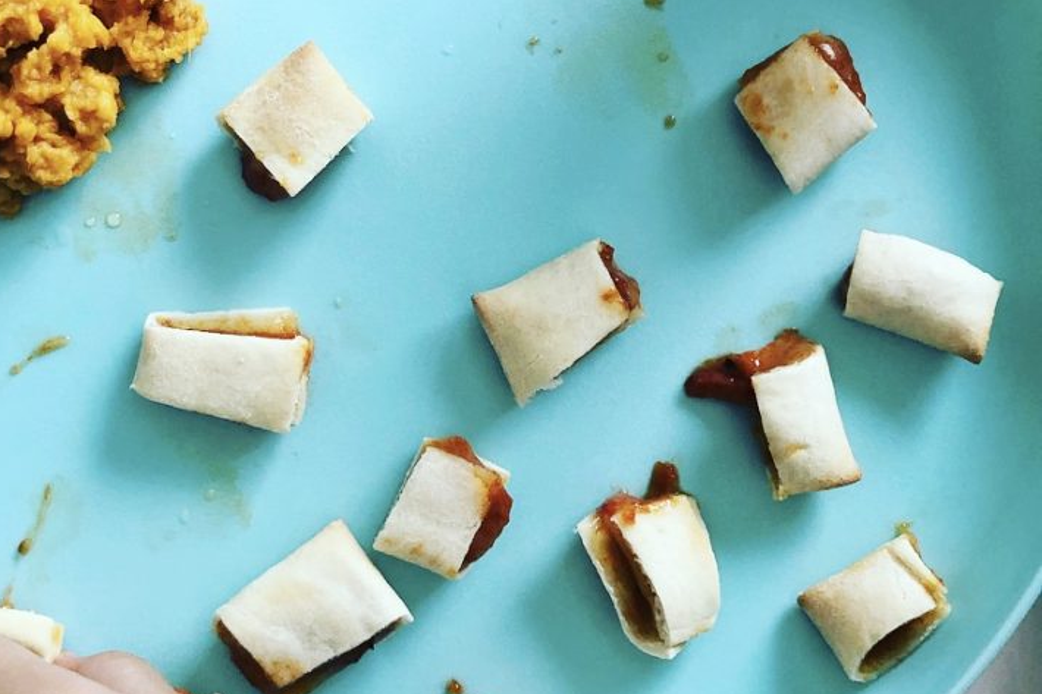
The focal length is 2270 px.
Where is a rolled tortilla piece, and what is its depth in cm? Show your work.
Position in the image: (308, 615)
Edge pixels: (238, 666), (376, 568)
Span in pixels = sqrt((376 - 238)^2 + (666 - 568)^2) = 169 px
Real span: about 2.5 cm
Distance = focal length * real span / span in pixels = 2270 * 2.5 / 169 = 33.6 cm
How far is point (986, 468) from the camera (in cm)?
34.9
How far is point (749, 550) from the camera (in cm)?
34.7
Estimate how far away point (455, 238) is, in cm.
34.5
